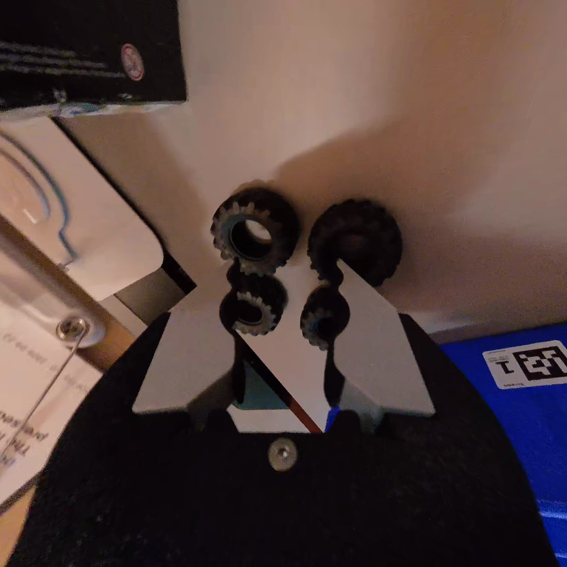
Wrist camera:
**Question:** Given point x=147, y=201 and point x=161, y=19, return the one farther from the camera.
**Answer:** point x=147, y=201

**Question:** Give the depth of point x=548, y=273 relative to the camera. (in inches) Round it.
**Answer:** Looks like 6 inches.

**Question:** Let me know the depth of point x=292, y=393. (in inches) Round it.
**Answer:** About 12 inches from the camera.

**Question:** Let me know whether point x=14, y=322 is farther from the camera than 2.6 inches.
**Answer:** Yep

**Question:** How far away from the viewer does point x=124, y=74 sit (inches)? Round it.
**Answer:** About 4 inches.

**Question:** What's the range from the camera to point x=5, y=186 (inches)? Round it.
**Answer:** Its depth is about 8 inches.

